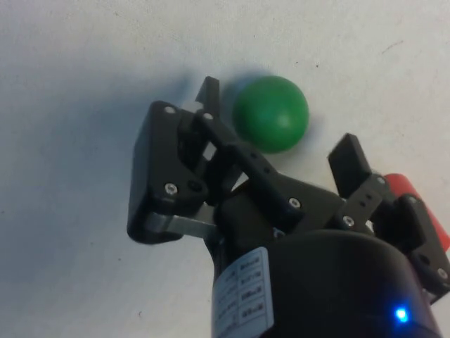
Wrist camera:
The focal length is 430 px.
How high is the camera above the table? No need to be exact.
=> 0.23 metres.
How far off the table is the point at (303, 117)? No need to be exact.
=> 0.04 metres.
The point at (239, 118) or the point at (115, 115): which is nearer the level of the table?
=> The point at (115, 115).
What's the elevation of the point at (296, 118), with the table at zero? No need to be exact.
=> 0.04 metres.
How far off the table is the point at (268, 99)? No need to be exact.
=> 0.04 metres.
